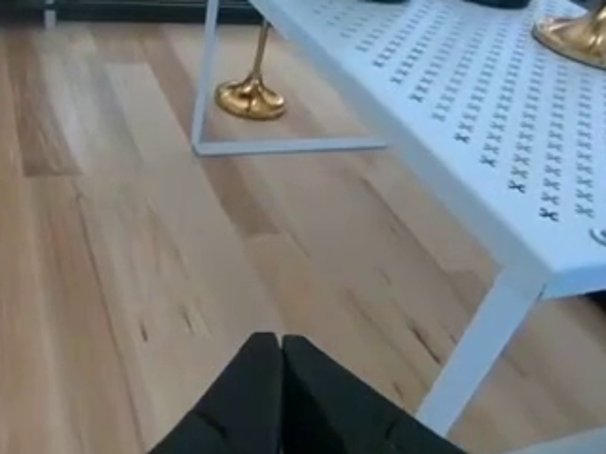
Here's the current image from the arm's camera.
- How far is it from the surface at x=323, y=2 over to the surface at x=422, y=434 (millimeters)? No need to be exact.
- 312 millimeters
- How far is it from the surface at x=396, y=173 over to the surface at x=437, y=137 (millimeters)? No need to be exact.
- 293 millimeters
- How far is it from the surface at x=529, y=194 over to the surface at x=52, y=378 (millimeters)? No need to be exact.
- 228 millimeters
- Tell me the distance from the camera to the surface at x=52, y=378. (in millimeters) No need to be exact.
- 291 millimeters
- In this picture, how far from the camera is the surface at x=323, y=2 (millimeters)? No need to be exact.
- 347 millimeters
- For this photo, is the surface at x=422, y=434 or the surface at x=396, y=173 closer to the camera?
- the surface at x=422, y=434
